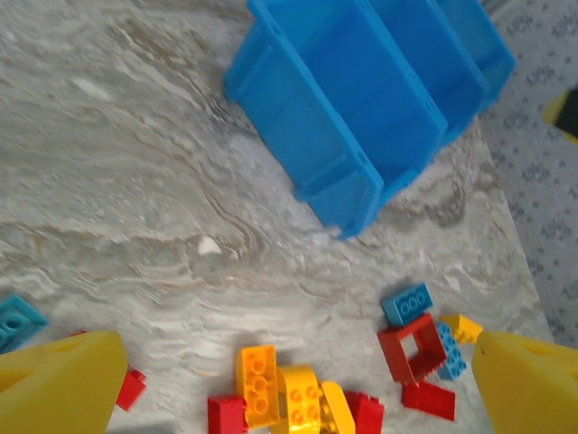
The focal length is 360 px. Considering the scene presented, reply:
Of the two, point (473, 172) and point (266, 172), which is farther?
point (473, 172)

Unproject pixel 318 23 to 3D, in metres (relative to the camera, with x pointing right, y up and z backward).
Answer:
(0.028, 0.217, -0.394)

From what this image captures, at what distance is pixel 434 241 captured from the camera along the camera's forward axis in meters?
0.51

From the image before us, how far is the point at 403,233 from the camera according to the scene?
483 mm

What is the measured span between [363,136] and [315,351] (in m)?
0.28

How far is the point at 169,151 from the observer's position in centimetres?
34.4

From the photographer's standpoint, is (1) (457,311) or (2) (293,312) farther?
(1) (457,311)

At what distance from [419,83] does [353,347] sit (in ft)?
1.00

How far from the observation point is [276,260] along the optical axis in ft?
1.22

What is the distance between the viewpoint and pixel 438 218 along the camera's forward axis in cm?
53.5

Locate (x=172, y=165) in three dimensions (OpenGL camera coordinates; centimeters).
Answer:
(-11.7, 5.0, -34.1)

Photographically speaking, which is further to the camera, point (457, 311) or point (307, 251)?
point (457, 311)

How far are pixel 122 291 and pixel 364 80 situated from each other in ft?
1.13

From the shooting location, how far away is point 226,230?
35.1cm

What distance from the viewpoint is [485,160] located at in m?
0.66

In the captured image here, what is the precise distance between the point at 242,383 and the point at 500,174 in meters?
0.69

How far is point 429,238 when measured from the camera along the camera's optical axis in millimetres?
510

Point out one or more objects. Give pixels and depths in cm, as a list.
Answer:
- bin (306, 154): 36.5 cm
- orange brick (257, 384): 30.7 cm
